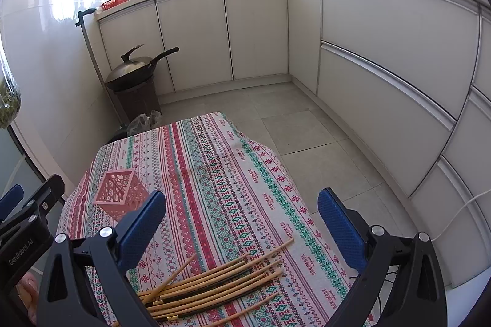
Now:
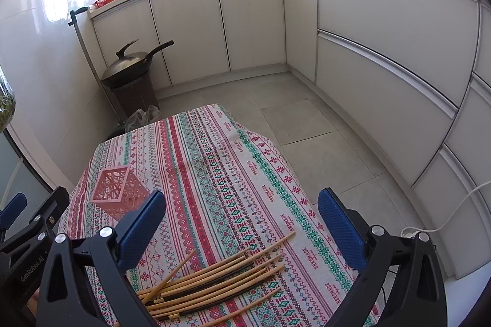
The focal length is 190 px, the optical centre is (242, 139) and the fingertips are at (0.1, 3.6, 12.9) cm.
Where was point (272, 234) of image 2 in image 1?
[272, 241]
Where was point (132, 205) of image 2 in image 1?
[135, 208]
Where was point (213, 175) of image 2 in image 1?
[215, 182]
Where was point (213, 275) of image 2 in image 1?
[212, 279]
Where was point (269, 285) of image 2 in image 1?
[268, 289]
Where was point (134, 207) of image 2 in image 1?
[136, 209]
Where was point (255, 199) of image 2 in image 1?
[255, 207]
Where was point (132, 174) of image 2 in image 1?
[136, 177]
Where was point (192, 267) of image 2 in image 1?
[192, 271]
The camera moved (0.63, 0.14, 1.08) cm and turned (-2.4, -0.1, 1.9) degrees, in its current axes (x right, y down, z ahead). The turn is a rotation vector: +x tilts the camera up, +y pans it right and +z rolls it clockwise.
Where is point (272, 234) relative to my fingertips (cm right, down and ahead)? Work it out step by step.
Match in image 1: (272, 241)
Lens distortion: too large to triangulate
Estimated depth: about 27.3 cm
Right of the camera: about 4.8 cm
Down from the camera: about 15.2 cm
From the fingertips = (right, down, depth) - fingertips = (4.8, 15.2, 27.3) - (0.1, 3.6, 12.9) = (4.7, 11.6, 14.4) cm
Would the fingertips close on that exact spot? no
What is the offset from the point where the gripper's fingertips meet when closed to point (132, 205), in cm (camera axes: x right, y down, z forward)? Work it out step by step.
Match in image 1: (135, 208)
Lens distortion: too large to triangulate
Estimated depth: about 27.1 cm
Right of the camera: about -18.7 cm
Down from the camera: about 11.4 cm
From the fingertips = (right, down, depth) - fingertips = (-18.7, 11.4, 27.1) - (0.1, 3.6, 12.9) = (-18.8, 7.8, 14.2) cm
Would the fingertips close on that exact spot? no
